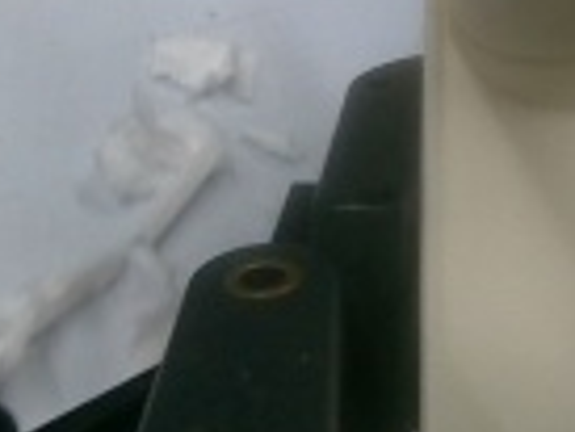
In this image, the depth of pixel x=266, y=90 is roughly 0.224 m.
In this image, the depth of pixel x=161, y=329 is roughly 0.189 m.
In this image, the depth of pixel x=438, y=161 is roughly 0.084 m.
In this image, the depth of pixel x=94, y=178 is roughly 0.202 m.
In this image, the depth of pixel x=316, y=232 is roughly 0.082 m.
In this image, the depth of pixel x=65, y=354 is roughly 0.183 m.
